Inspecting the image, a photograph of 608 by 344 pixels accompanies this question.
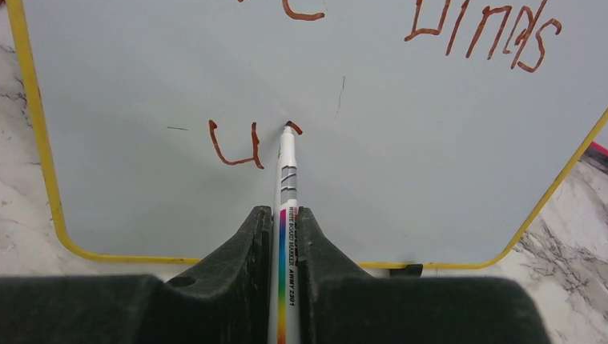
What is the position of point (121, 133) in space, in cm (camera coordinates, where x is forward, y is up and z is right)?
(18.4, 2.1, -9.8)

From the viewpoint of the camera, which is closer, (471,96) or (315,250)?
(315,250)

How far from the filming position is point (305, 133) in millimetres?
203

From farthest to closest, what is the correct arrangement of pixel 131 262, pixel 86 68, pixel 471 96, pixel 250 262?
1. pixel 131 262
2. pixel 471 96
3. pixel 86 68
4. pixel 250 262

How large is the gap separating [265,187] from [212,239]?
2.20 inches

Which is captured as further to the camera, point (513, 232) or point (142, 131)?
point (513, 232)

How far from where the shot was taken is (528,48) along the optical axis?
0.197 meters

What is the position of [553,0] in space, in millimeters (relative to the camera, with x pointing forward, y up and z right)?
(183, 90, 131)

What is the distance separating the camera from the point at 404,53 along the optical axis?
18.6cm

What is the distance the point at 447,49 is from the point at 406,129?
1.97 inches

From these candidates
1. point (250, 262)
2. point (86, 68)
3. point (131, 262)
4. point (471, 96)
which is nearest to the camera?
point (250, 262)

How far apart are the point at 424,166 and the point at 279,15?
0.445 feet

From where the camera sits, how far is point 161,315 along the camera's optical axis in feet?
0.120

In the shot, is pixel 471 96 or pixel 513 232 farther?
pixel 513 232

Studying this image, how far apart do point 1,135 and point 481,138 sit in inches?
13.87

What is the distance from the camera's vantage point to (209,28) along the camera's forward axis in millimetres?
162

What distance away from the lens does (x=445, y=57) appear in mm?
191

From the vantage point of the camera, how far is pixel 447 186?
9.77 inches

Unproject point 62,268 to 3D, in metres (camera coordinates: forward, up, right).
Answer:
(0.245, -0.070, -0.175)

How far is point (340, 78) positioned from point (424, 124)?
0.209ft

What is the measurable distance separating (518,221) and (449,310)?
0.986ft

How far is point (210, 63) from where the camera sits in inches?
6.75

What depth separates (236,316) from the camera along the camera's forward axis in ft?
0.200
